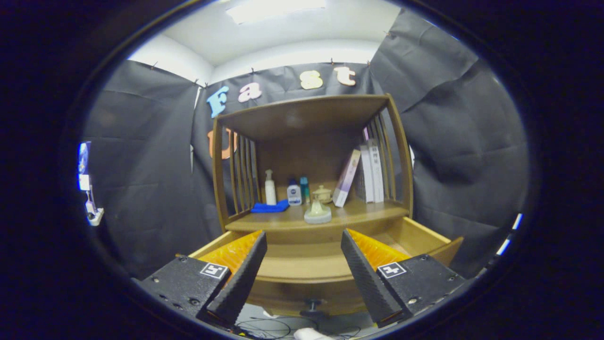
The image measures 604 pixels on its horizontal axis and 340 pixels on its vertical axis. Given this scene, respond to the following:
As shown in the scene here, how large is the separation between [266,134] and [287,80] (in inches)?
32.35

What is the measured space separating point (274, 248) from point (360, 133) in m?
0.681

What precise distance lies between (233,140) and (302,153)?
32.9cm

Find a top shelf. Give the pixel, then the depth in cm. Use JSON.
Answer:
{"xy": [302, 113], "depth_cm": 47.0}

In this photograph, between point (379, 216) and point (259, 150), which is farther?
point (259, 150)

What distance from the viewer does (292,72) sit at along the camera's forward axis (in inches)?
42.14

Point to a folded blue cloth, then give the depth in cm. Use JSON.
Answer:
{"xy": [269, 208], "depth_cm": 56.5}

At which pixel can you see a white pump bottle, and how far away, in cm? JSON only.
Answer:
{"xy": [270, 188], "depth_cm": 67.2}

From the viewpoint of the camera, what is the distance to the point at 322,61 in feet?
3.565

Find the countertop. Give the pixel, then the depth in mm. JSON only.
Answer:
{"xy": [358, 213], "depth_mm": 415}

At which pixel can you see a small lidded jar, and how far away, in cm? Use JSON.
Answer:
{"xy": [322, 193], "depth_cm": 62.7}

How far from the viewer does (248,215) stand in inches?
20.41

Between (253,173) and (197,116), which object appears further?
(197,116)

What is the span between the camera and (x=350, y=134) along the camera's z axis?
705mm

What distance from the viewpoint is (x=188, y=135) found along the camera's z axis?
1.022m

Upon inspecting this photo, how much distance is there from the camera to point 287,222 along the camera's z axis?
0.410m

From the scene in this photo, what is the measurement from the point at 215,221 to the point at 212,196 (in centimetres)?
24.7

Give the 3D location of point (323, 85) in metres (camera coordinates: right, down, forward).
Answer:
(0.139, -0.799, 1.031)

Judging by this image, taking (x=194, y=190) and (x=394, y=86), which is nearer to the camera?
(x=394, y=86)

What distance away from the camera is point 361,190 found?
22.78 inches

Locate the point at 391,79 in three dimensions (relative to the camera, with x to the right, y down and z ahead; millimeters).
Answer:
(651, -811, 790)

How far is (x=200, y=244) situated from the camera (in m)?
0.924
